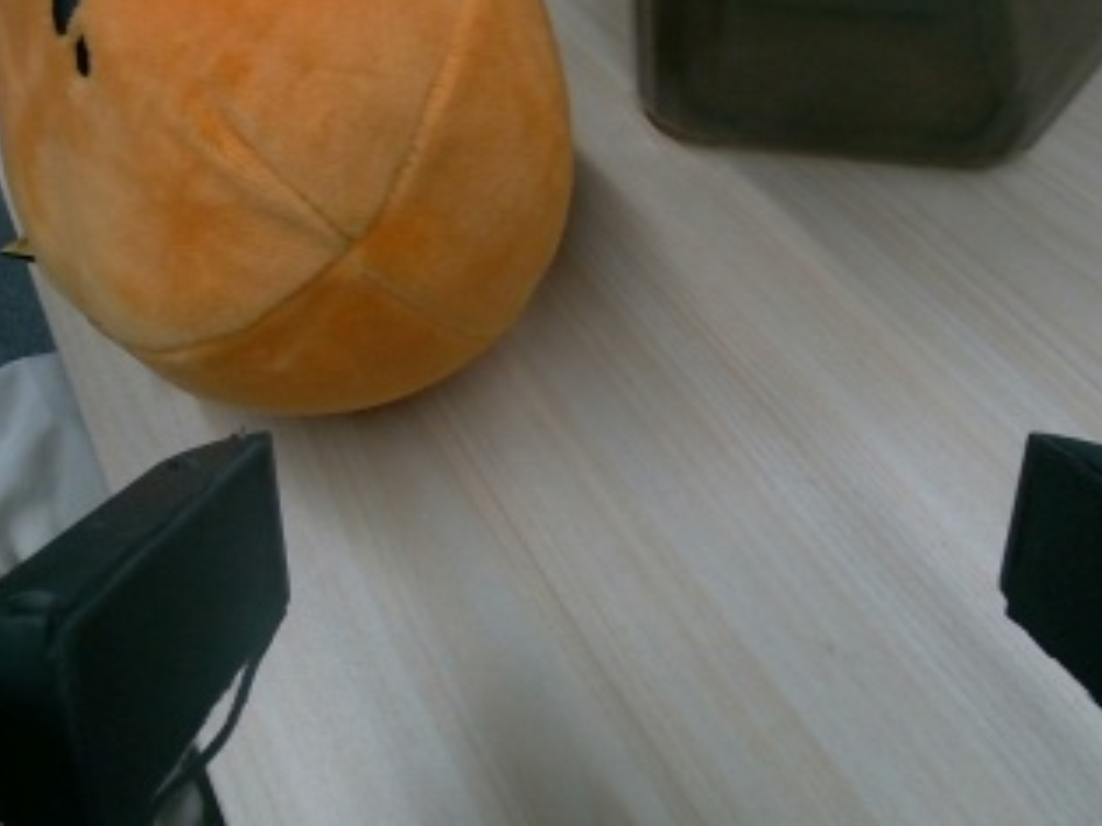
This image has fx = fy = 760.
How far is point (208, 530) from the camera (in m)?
0.072
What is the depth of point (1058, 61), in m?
0.198
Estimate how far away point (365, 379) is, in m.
0.144
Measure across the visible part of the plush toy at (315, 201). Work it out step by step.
Actual size ~ 10.4 cm
Edge pixels: (12, 201), (568, 201)
Apparent size = 568 - 12 = 556 px
